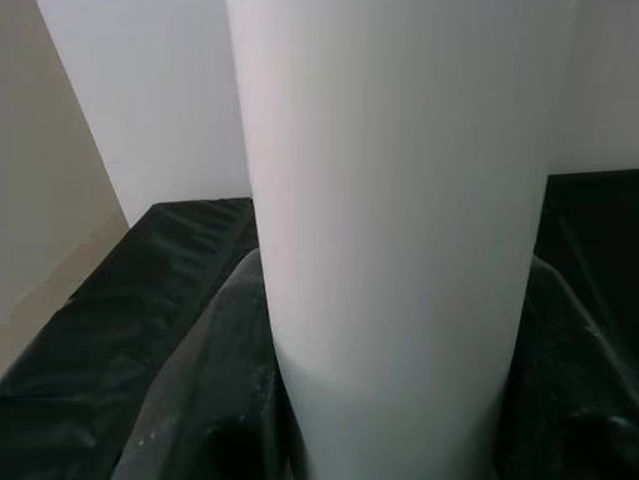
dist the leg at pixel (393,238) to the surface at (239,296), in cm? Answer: 2.5 centimeters
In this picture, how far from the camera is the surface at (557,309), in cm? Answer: 6.4 centimeters
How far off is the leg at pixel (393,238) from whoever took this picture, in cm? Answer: 5.2 centimeters
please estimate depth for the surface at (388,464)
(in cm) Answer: 6.3 centimeters
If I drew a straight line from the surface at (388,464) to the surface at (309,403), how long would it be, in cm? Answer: 1.2 centimeters
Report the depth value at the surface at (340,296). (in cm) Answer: 5.5 centimeters
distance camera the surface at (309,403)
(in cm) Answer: 6.3 centimeters
